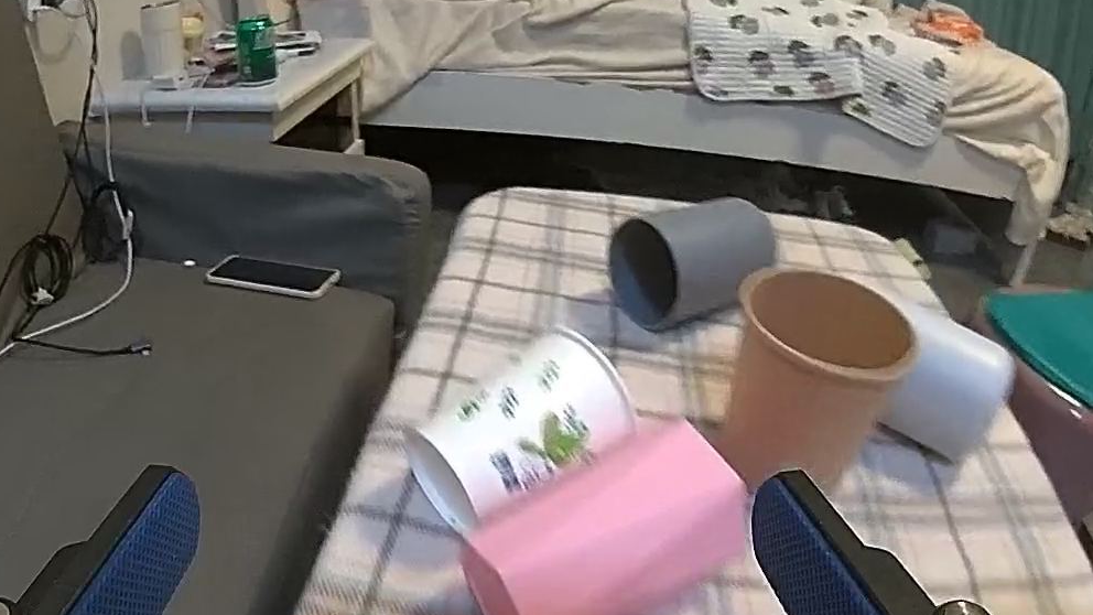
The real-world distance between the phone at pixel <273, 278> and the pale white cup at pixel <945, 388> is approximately 74.6cm.
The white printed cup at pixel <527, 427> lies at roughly 26.7cm from the camera.
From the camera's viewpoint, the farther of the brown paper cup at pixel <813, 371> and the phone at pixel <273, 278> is the phone.
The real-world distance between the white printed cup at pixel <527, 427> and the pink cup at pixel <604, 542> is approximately 6.3cm.
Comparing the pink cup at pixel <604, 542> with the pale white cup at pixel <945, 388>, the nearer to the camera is the pink cup.
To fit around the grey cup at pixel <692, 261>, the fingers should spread 7.4cm.
